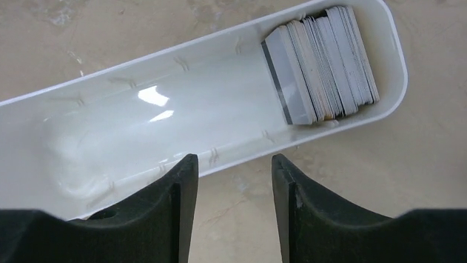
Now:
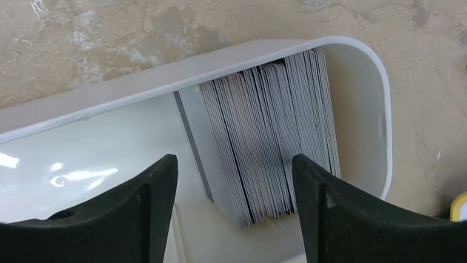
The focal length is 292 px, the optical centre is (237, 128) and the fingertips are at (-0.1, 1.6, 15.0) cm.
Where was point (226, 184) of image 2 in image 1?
[297, 90]
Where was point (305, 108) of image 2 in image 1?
[344, 41]
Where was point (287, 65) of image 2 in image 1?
[328, 15]
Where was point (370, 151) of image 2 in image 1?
[392, 66]
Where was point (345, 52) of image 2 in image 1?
[362, 2]
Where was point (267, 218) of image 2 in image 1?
[326, 117]
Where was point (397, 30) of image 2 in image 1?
[421, 7]
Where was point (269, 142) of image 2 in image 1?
[323, 63]
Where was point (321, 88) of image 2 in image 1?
[353, 29]
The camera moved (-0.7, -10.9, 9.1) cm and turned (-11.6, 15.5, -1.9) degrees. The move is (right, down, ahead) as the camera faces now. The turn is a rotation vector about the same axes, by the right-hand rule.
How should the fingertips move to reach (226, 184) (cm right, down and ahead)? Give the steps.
Match in image 1: (297, 90)
Lens distortion: small
Corrected for the turn = (297, 90) rotated by (11.6, -15.5, 1.9) degrees = (220, 29)
Disparity in y = 29 - 184 = -155 px
Pixels from centre = 29 - 128 = -99 px
Depth = (focal length * move down - pixels from centre * move ahead) / disparity = (292 * (-10.9) - (-99) * 9.1) / (-155) = (-3182.8 - (-900.9)) / (-155) = -2281.9 / (-155) = 14.7 cm
Right of the camera = (x - centre x) * depth / focal length = (226 - 237) * 14.7 / 292 = -0.6 cm
Down from the camera = (y - centre y) * depth / focal length = (184 - 128) * 14.7 / 292 = 2.8 cm
Offset = (right, down, depth) - fingertips = (-0.6, 2.8, 14.7) - (-0.1, 1.6, 15.0) = (-0.5, 1.2, -0.3) cm
Between the fingers? yes
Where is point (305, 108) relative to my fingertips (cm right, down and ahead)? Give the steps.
Match in image 1: (344, 41)
Lens distortion: small
Corrected for the turn = (344, 41) rotated by (11.6, -15.5, 1.9) degrees = (269, -18)
Disparity in y = -18 - 108 = -126 px
Pixels from centre = -18 - 128 = -146 px
Depth = (focal length * move down - pixels from centre * move ahead) / disparity = (292 * (-10.9) - (-146) * 9.1) / (-126) = (-3182.8 - (-1328.6)) / (-126) = -1854.2 / (-126) = 14.7 cm
Right of the camera = (x - centre x) * depth / focal length = (305 - 237) * 14.7 / 292 = 3.4 cm
Down from the camera = (y - centre y) * depth / focal length = (108 - 128) * 14.7 / 292 = -1.0 cm
Offset = (right, down, depth) - fingertips = (3.4, -1.0, 14.7) - (-0.1, 1.6, 15.0) = (3.5, -2.6, -0.3) cm
Between the fingers? no
